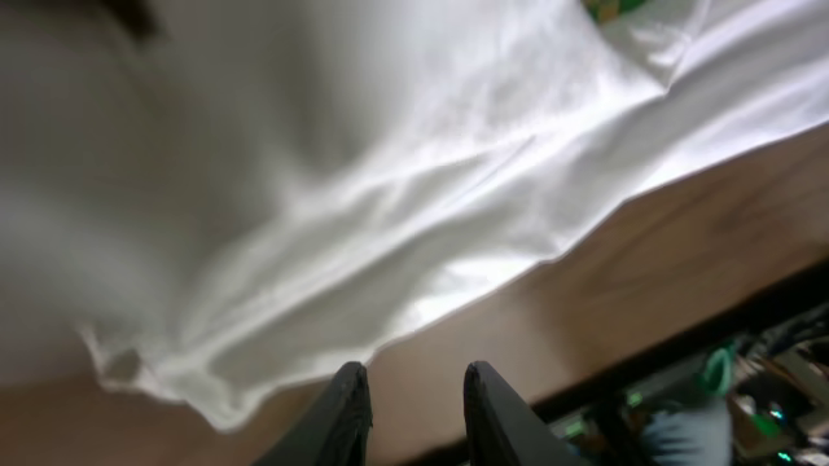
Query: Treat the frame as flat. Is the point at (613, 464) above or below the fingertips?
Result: The point at (613, 464) appears below the fingertips in the frame.
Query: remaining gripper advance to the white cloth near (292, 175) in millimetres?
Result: I'd say 66 mm.
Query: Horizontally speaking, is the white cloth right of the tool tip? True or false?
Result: false
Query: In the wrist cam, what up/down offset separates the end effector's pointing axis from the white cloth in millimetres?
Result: 27 mm up relative to the gripper axis.
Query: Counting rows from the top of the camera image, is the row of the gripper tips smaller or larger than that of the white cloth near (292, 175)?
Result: The row number is larger for the gripper tips.
